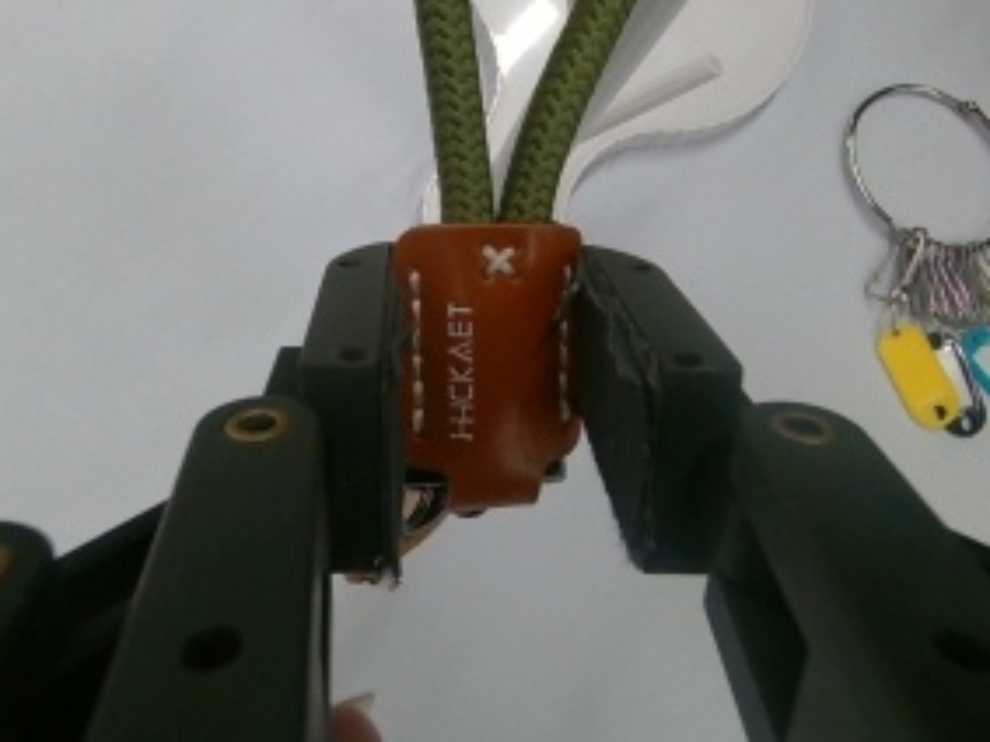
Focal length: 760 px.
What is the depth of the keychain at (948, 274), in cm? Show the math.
True span ≈ 16.9 cm
Endpoints: (921, 85), (971, 435)
Apparent span = sqrt((971 - 921)^2 + (435 - 85)^2) = 354 px
Distance = focal length * true span / apparent span = 760 * 16.9 / 354 = 36.3 cm
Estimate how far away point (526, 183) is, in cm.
10.3
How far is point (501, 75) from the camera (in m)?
0.323
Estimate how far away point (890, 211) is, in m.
0.352
